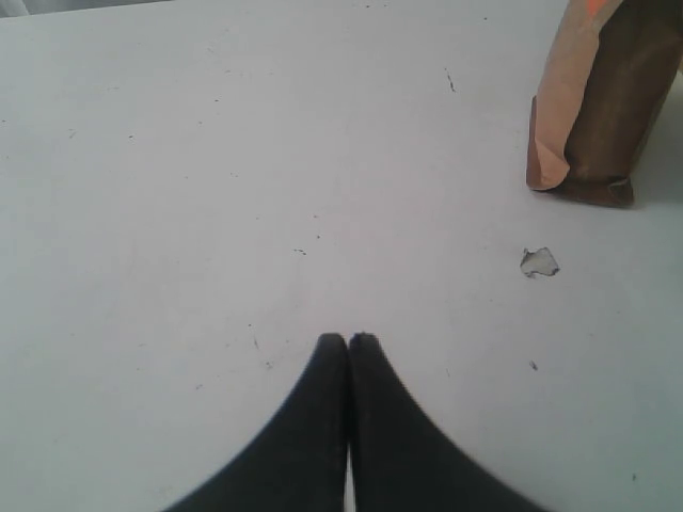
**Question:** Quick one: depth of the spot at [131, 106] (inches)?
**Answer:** Its depth is about 18.0 inches.

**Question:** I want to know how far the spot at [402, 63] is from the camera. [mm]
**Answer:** Somewhere near 478 millimetres.

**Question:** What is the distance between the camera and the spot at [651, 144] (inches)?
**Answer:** I'd say 14.4 inches.

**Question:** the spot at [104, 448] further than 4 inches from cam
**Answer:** yes

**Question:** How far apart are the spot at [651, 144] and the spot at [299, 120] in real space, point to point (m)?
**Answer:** 0.255 metres or so.

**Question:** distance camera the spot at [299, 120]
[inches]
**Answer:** Its depth is about 16.6 inches.

